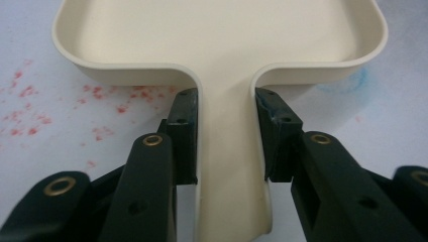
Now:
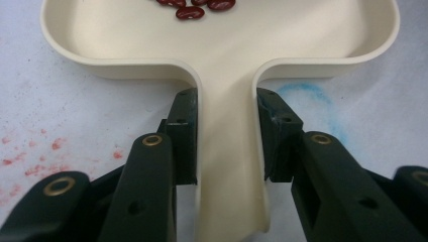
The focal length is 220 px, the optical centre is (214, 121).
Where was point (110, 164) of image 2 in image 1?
hidden
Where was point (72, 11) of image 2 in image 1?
out of view
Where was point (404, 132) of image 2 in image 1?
[412, 72]
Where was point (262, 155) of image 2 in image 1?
on the gripper
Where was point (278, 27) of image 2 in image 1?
out of view
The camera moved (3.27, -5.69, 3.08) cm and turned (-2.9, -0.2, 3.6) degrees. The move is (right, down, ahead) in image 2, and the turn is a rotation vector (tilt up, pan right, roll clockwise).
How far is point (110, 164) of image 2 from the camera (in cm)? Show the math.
In image 1: hidden, so can't triangulate
Depth: about 11.2 cm
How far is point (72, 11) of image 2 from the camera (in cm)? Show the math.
In image 1: out of view, so can't triangulate
Depth: about 11.7 cm
